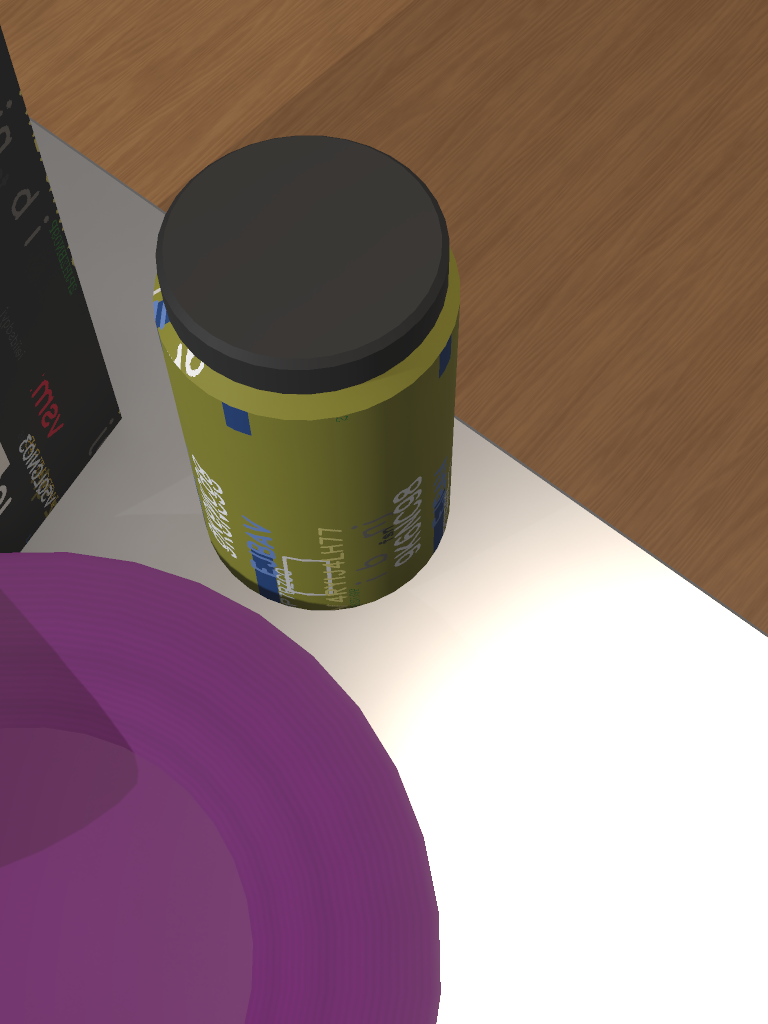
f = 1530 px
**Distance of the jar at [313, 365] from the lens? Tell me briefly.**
I'd estimate 37.5 cm.

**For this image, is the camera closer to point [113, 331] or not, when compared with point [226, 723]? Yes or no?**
no

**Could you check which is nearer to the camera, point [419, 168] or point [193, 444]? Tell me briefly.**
I'd say point [193, 444].

